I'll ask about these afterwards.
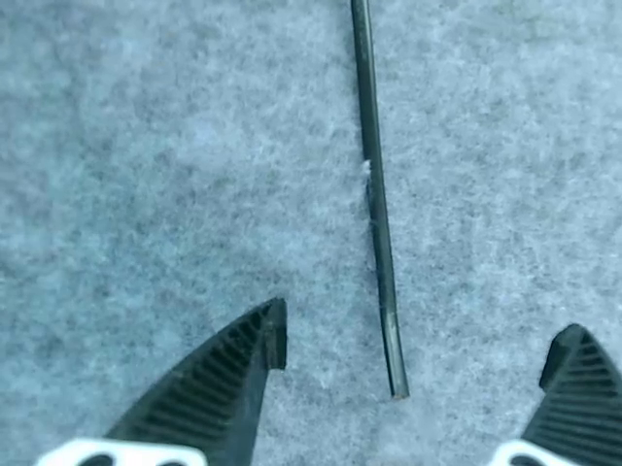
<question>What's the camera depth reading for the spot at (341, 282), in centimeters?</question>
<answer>roughly 13.1 centimeters</answer>
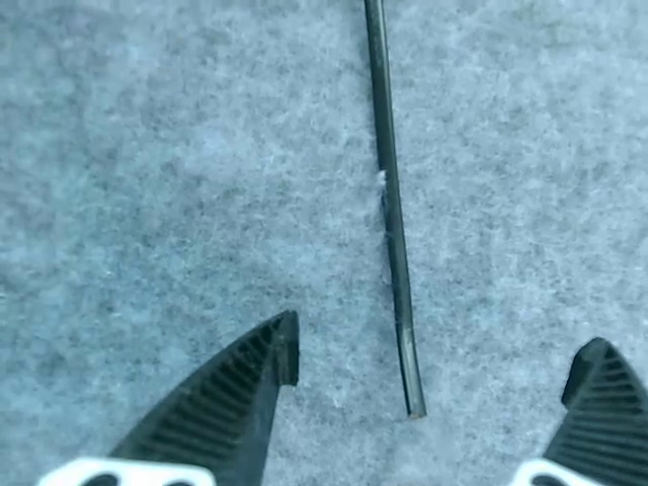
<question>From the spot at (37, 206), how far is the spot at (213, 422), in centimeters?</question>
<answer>roughly 8.4 centimeters</answer>
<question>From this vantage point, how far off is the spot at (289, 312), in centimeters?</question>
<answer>roughly 12.8 centimeters</answer>
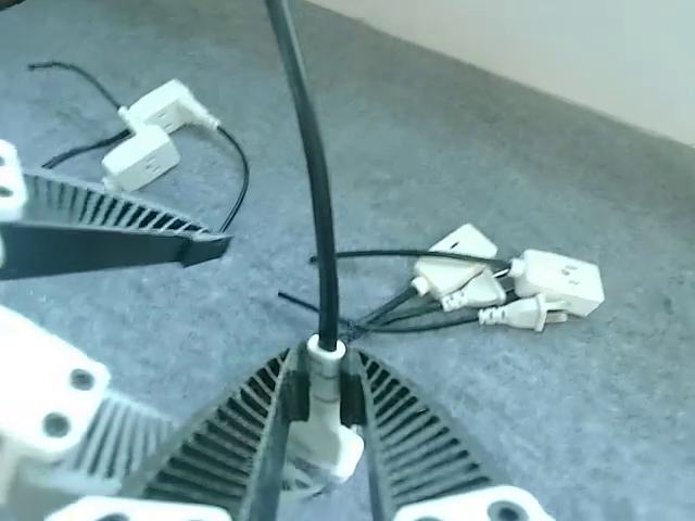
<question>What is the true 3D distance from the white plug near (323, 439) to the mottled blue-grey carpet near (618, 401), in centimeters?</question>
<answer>roughly 21.8 centimeters</answer>
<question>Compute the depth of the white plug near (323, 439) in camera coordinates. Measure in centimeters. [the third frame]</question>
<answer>roughly 12.6 centimeters</answer>
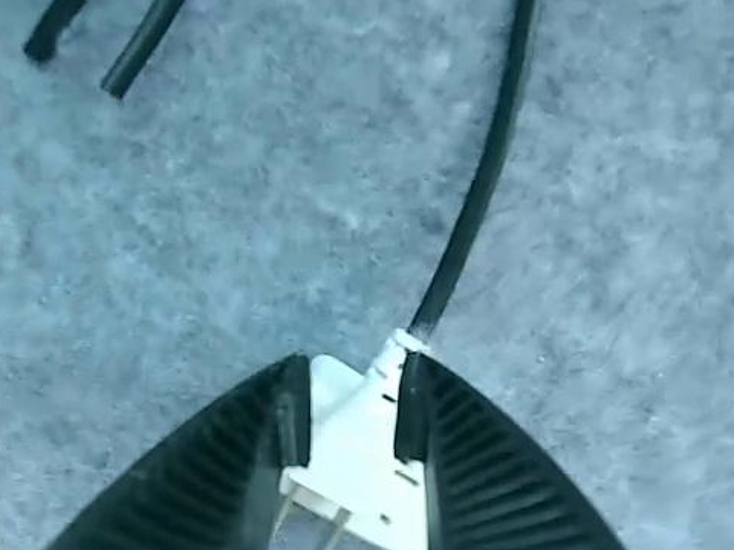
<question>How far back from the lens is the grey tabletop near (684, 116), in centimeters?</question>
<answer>roughly 14.8 centimeters</answer>
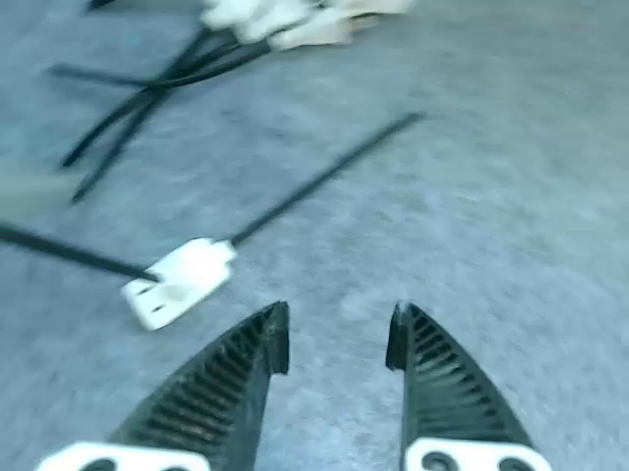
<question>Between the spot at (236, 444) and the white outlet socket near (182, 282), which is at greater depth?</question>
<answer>the white outlet socket near (182, 282)</answer>
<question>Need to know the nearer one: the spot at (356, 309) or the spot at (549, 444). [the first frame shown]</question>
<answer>the spot at (549, 444)</answer>
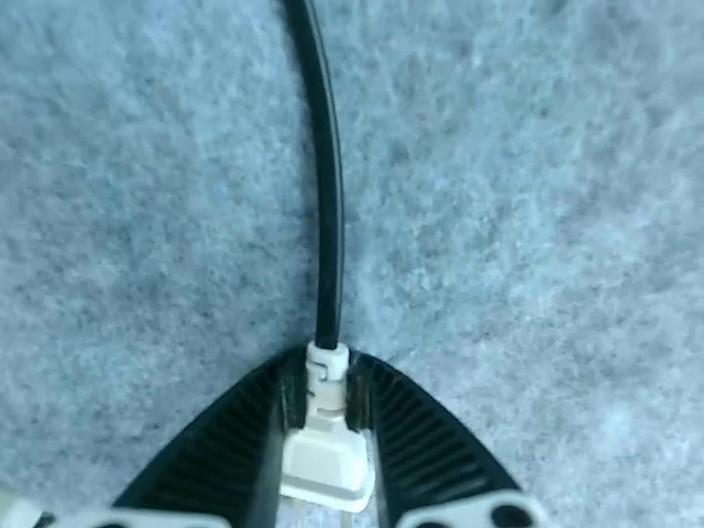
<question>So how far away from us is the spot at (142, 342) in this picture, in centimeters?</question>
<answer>roughly 11.1 centimeters</answer>
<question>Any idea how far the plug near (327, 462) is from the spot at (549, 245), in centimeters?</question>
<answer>roughly 7.1 centimeters</answer>
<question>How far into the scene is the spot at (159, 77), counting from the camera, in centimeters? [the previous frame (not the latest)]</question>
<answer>roughly 25.0 centimeters</answer>
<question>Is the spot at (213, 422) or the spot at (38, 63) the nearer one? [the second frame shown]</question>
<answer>the spot at (213, 422)</answer>
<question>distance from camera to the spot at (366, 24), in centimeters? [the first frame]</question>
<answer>roughly 13.4 centimeters</answer>
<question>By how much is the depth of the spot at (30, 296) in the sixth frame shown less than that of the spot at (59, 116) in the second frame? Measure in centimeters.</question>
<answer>2.4 centimeters</answer>
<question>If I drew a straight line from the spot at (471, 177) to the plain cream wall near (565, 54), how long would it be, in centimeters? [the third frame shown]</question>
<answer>roughly 14.6 centimeters</answer>
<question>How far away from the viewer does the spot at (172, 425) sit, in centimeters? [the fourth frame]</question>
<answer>roughly 17.8 centimeters</answer>
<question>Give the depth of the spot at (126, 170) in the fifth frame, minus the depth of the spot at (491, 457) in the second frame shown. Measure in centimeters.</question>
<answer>12.4 centimeters</answer>
